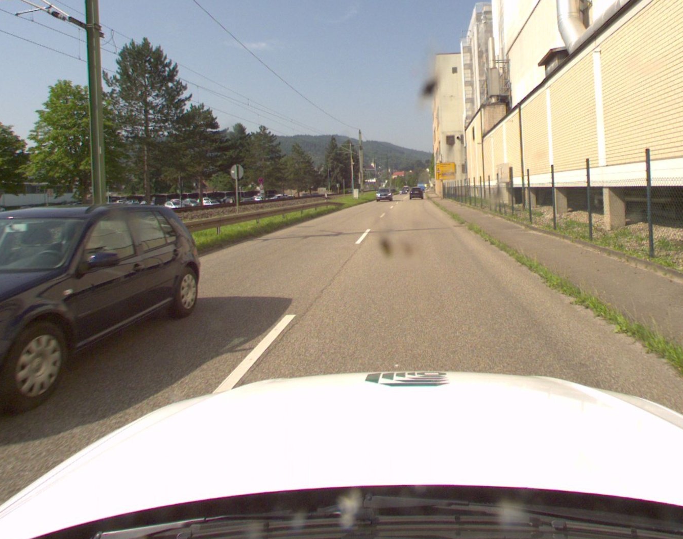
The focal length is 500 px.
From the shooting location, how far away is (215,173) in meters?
65.4

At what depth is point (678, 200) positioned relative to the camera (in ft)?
35.9

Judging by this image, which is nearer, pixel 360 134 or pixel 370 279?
pixel 370 279

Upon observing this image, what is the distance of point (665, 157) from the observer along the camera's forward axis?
835 centimetres

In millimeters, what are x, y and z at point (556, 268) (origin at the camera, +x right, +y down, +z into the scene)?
(3754, 1, 8301)

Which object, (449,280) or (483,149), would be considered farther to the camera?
(483,149)

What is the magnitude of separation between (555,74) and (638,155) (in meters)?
6.88

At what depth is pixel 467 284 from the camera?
776cm

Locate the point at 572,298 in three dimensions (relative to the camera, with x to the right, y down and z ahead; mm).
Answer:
(3017, 379, 6261)

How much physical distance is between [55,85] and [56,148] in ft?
16.6

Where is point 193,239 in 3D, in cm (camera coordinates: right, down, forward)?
(-186, -41, 670)

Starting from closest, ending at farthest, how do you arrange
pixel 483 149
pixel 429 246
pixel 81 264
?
pixel 81 264, pixel 429 246, pixel 483 149

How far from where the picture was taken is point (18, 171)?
4260 centimetres

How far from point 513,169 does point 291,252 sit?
624 inches

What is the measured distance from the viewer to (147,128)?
49.3 meters

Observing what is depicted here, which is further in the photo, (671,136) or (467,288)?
(671,136)

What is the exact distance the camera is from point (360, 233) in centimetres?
1691

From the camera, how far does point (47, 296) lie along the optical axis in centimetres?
419

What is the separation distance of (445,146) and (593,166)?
165 ft

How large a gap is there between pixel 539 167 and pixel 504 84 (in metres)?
20.0

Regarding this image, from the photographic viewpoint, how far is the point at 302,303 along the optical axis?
6.95 meters

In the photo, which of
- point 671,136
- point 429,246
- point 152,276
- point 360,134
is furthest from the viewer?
point 360,134

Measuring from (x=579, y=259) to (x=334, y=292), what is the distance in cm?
483
